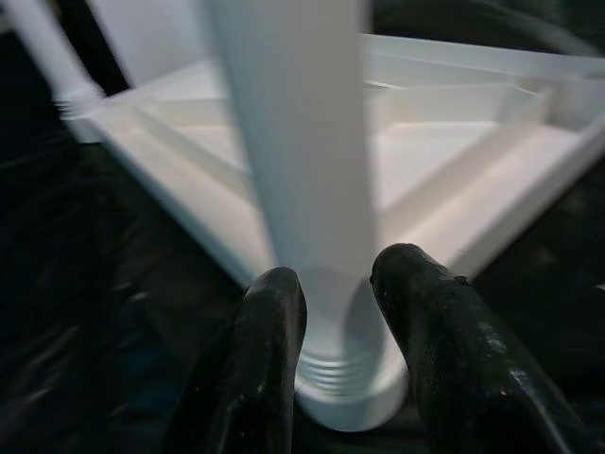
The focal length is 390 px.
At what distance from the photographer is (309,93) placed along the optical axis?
3.06 inches

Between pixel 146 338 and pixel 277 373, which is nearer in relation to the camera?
pixel 277 373

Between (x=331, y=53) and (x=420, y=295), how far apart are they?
0.050m

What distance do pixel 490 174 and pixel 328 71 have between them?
0.510ft

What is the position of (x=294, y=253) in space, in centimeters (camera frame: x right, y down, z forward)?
(-0.4, 0.7, 10.2)

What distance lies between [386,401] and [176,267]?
151 millimetres

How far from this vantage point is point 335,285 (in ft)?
0.346

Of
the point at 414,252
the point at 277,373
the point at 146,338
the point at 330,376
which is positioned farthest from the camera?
the point at 146,338

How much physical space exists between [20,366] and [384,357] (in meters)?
0.198

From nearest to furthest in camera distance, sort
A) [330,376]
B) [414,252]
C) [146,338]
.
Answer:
[414,252]
[330,376]
[146,338]

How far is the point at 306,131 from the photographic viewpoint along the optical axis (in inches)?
3.25

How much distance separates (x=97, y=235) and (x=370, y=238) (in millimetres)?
240

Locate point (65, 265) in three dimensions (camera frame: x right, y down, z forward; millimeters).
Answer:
(-167, 26, 258)

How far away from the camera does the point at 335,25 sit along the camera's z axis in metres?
0.072

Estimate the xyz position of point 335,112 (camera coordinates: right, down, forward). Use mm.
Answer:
(5, -24, 80)

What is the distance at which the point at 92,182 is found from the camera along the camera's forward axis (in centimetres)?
34.5

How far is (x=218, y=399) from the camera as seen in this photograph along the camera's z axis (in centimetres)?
5.6

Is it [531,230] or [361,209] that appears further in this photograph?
[531,230]

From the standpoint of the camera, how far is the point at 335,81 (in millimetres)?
77

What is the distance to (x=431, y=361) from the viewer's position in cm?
6.7

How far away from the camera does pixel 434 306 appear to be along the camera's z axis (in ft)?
0.227

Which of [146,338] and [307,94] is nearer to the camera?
[307,94]
